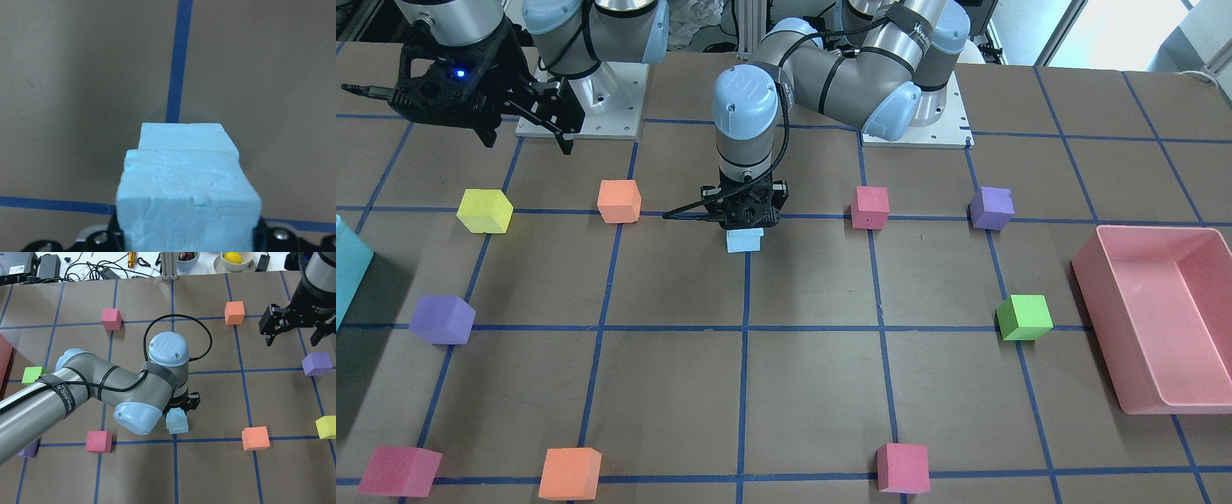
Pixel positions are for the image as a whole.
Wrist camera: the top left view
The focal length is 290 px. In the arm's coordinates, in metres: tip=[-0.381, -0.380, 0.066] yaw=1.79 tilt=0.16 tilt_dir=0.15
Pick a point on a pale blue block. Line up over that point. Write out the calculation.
Pale blue block: at (188, 202)
Going straight down, the gripper lands at: (180, 206)
Gap right in the image ≈ 0.002 m
Gap up in the image ≈ 0.022 m
Image right, in the arm's axes = (cos(yaw), sin(yaw)) = (cos(1.79), sin(1.79)) = (-0.217, 0.976)
Image up, in the arm's axes = (-sin(yaw), cos(yaw)) = (-0.976, -0.217)
Move = gap right * image right + gap up * image up = 0.002 * (-0.217, 0.976) + 0.022 * (-0.976, -0.217) = (-0.022, -0.003) m
Target = tip + move = (-0.381, -0.380) + (-0.022, -0.003) = (-0.403, -0.383) m
Length of the move = sqrt((-0.022)^2 + (-0.003)^2) = 0.022 m
Lined up before the move (within 0.02 m)? 0.022 >= 0.02, so no
